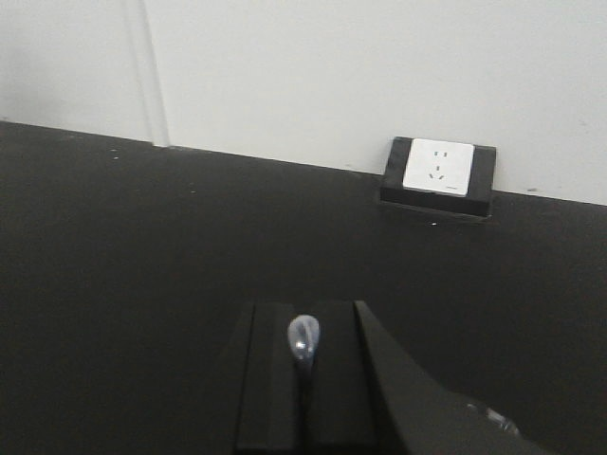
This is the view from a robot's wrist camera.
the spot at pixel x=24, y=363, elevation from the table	0 millimeters
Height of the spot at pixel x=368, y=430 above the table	243 millimeters
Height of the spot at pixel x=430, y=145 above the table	66 millimeters
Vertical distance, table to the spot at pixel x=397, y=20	227 millimeters
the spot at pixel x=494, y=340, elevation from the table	0 millimeters
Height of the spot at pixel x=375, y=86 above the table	138 millimeters
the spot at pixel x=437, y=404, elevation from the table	249 millimeters
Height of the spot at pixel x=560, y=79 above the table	164 millimeters
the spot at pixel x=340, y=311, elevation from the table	238 millimeters
